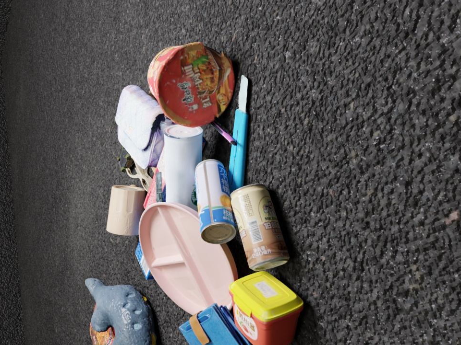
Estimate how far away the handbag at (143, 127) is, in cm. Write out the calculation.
Edge pixels: (141, 88), (141, 167)
Real span ≈ 17.1 cm
Span in pixels = 167 - 88 = 79 px
Focal length ≈ 440 px
Depth = focal length * real span / span in pixels = 440 * 17.1 / 79 = 95.2 cm
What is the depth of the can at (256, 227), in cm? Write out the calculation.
Edge pixels: (246, 185), (271, 268)
Real span ≈ 12.6 cm
Span in pixels = sqrt((271 - 246)^2 + (268 - 185)^2) = 87 px
Depth = focal length * real span / span in pixels = 440 * 12.6 / 87 = 63.7 cm
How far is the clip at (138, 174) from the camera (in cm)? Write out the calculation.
Edge pixels: (125, 168), (149, 188)
Real span ≈ 7.2 cm
Span in pixels = sqrt((149 - 125)^2 + (188 - 168)^2) = 31 px
Depth = focal length * real span / span in pixels = 440 * 7.2 / 31 = 102.2 cm
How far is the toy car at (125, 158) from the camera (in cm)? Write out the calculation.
Edge pixels: (123, 147), (130, 171)
Real span ≈ 6.2 cm
Span in pixels = sqrt((130 - 123)^2 + (171 - 147)^2) = 25 px
Depth = focal length * real span / span in pixels = 440 * 6.2 / 25 = 109.1 cm
